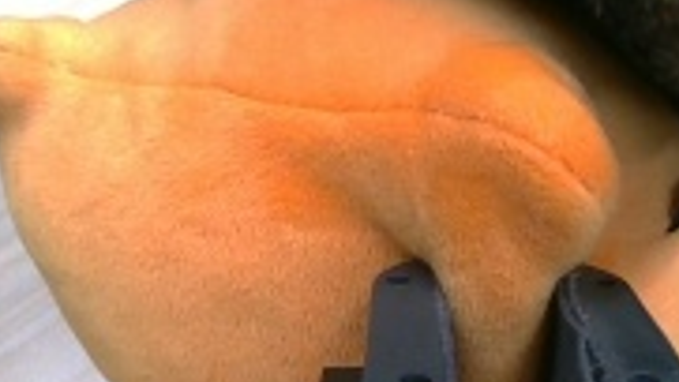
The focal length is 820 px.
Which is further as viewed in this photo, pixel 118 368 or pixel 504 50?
pixel 118 368

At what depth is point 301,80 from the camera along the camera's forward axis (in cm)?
10.3

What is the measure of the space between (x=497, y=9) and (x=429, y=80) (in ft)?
0.04

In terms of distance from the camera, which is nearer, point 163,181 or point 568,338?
point 568,338

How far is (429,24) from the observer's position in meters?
0.10

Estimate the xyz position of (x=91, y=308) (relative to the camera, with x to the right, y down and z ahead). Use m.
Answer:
(-0.036, 0.018, 0.122)

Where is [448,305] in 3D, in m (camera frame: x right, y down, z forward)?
(0.013, 0.014, 0.096)

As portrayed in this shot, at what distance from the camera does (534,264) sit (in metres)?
0.09

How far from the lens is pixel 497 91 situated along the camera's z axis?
91mm

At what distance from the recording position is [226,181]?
10.7cm

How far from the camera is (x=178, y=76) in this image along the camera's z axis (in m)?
0.11

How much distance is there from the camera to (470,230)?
0.09 metres

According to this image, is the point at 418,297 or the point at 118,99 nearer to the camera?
the point at 418,297

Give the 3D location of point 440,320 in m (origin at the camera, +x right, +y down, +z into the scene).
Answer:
(0.011, 0.014, 0.089)

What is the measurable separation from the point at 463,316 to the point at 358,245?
0.02 meters

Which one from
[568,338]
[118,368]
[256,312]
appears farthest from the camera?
[118,368]

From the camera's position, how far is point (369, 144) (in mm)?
98

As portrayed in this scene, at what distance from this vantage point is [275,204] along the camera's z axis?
10.4 centimetres

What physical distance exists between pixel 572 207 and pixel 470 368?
0.02 metres

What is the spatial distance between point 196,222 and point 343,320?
2.3 cm

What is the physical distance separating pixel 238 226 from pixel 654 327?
5.3cm

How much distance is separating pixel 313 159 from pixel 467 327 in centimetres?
2.8

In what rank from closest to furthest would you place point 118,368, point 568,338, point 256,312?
point 568,338 < point 256,312 < point 118,368
